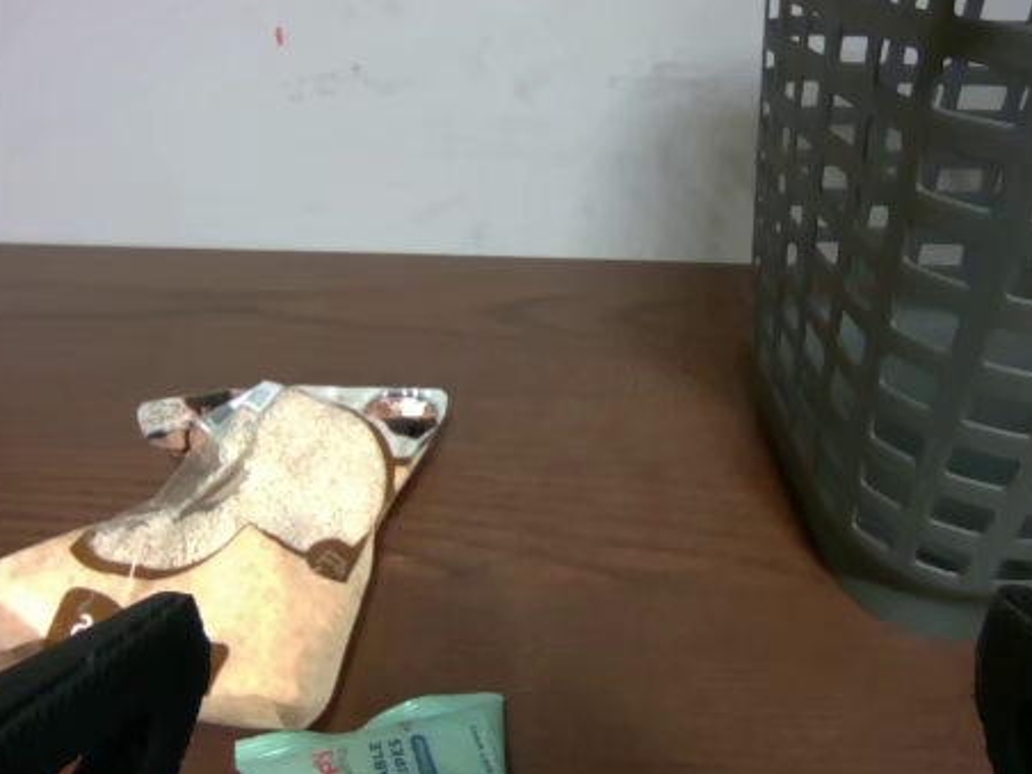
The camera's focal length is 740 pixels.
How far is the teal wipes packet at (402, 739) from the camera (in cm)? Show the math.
Real size ≈ 8.2 cm
Opposite edges: (243, 739), (503, 739)
Size in pixels = 503 − 243 = 260 px
Distance = focal length × real size / size in pixels = 740 × 8.2 / 260 = 23.3 cm
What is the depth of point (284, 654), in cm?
27.4
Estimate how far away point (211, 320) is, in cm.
51.6
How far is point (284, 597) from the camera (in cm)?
29.3
